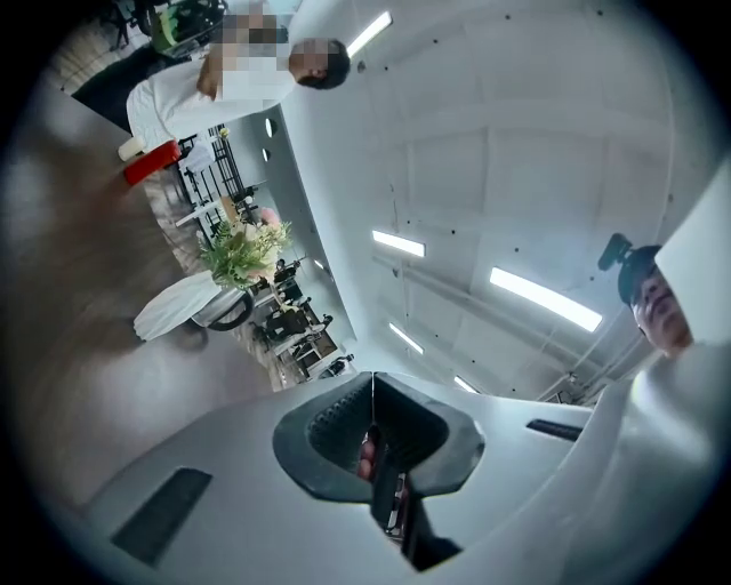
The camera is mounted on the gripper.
- Say whether the surface at column 273, row 347 is located less than 6 meters from the camera that shot this.
- Yep.
- I'd like to know the distance between the surface at column 519, row 194 and the surface at column 465, row 329. (in meters)
- 2.45 meters.
- Checking: how far is the surface at column 323, row 160 from my camera right now? (in meters)
- 2.81 meters.
- What is the depth value of the surface at column 519, row 194? (in meters)
- 1.50 meters.
- How long would a straight line from the surface at column 323, row 160 to the surface at column 474, row 281 be? (in meters)
- 3.51 meters.
- Is the surface at column 222, row 378 at a shallower depth than the surface at column 474, row 281?
- Yep.
- From where the camera sits, does the surface at column 465, row 329 lie nearer than the surface at column 334, row 353?
- Yep.
